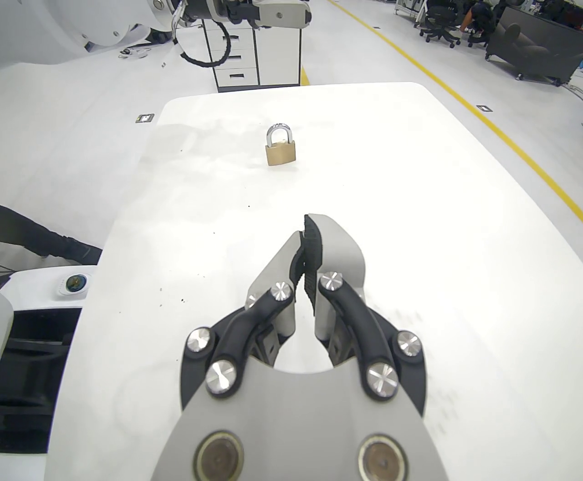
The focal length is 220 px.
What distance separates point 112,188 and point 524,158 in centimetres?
307.3

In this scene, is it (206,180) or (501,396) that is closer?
(501,396)

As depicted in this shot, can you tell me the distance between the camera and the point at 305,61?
2617 millimetres

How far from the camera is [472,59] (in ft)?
9.437

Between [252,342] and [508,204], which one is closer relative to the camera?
[252,342]

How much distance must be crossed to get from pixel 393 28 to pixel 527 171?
3746 millimetres

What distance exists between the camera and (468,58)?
2878 mm

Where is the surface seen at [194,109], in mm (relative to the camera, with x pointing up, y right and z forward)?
(275, -230, 473)

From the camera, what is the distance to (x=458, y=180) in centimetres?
32.2

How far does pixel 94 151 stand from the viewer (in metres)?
1.714

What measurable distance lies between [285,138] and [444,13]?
15.966ft

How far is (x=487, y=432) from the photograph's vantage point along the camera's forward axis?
0.501ft

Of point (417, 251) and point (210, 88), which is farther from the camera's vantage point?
point (210, 88)

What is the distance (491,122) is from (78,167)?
356.4 centimetres

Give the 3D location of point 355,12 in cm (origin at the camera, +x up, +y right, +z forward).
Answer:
(433.2, 115.8, 400.1)

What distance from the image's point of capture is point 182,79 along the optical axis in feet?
8.004

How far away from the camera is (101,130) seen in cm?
189.9

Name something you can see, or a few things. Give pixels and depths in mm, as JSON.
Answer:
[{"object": "brass padlock", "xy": [281, 152], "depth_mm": 334}]
